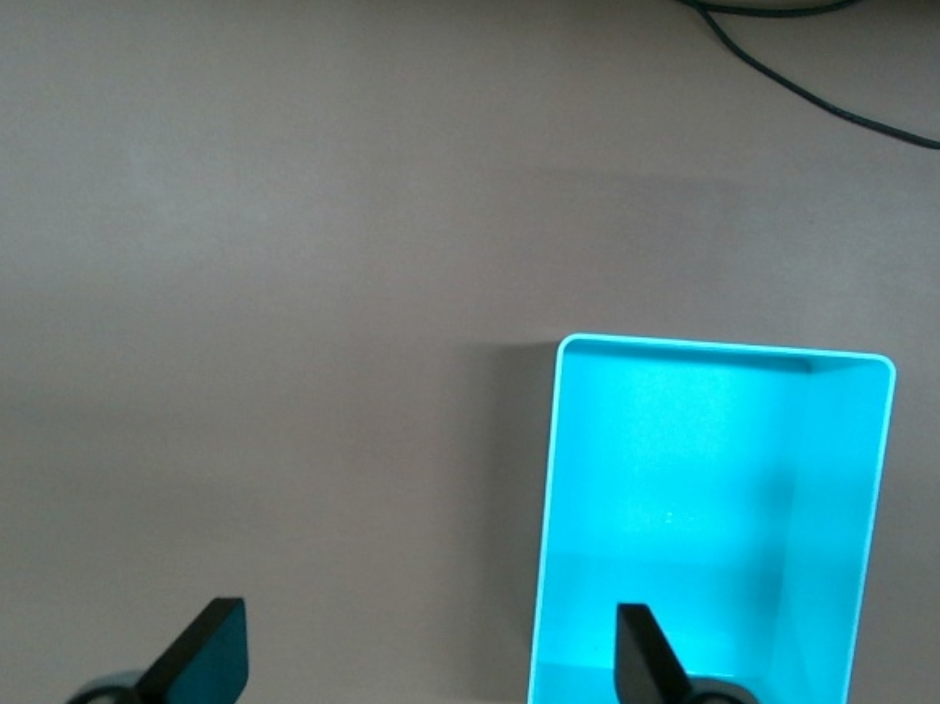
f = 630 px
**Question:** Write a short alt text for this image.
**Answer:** Empty bright blue bin on a grey surface

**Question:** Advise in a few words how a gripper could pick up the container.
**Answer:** Pinch one side wall at the rim

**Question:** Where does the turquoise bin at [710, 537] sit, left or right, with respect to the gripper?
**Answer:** Looks like right.

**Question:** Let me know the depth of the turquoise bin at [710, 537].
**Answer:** It's 54.7 cm away.

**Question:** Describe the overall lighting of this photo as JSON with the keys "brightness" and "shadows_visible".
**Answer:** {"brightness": "moderate", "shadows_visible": true}

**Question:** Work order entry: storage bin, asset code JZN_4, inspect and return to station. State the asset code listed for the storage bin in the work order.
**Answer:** JZN_4

